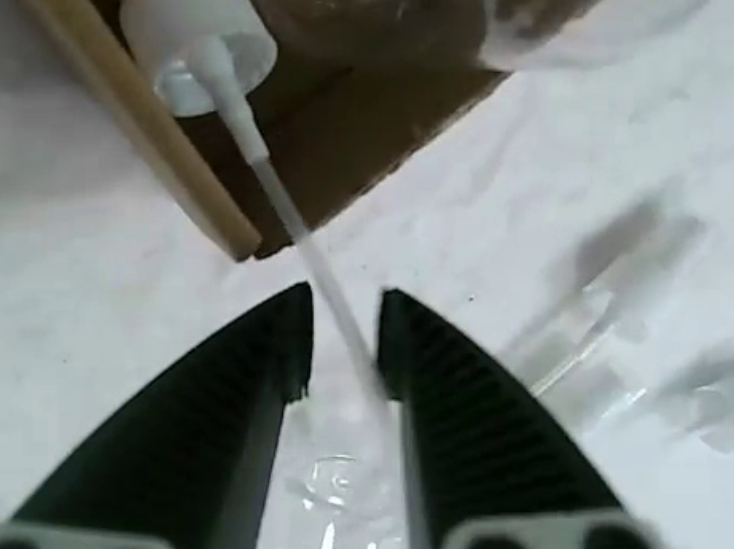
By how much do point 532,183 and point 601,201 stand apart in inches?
1.21

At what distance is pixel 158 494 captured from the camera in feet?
0.292

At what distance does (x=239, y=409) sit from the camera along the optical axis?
0.348 ft

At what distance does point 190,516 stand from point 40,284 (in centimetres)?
10.4

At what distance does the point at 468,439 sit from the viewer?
101 mm

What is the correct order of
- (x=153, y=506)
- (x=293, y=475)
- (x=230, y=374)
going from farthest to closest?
(x=293, y=475), (x=230, y=374), (x=153, y=506)

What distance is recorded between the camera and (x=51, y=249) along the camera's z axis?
0.558 feet

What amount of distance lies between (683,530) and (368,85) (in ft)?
0.762

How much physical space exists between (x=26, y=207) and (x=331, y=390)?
0.313ft

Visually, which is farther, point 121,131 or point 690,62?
point 690,62

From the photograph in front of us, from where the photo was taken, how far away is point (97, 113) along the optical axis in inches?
6.64

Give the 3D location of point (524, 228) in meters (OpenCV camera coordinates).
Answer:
(0.051, -0.015, 0.232)

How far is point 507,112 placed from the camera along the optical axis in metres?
0.221

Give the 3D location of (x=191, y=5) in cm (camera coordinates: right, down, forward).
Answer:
(-3.1, -4.7, 12.5)

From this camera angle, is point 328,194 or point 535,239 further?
point 535,239

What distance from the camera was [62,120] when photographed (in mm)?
166

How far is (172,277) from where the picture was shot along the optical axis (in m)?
0.184

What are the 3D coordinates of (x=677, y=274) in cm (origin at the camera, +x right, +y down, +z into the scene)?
(11.6, 0.0, 26.9)

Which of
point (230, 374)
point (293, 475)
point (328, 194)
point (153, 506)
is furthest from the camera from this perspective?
point (293, 475)

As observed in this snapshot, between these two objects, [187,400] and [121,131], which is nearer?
[187,400]

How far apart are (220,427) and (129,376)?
3.58 inches

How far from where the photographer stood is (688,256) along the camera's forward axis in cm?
27.1

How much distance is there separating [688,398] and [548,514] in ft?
0.740
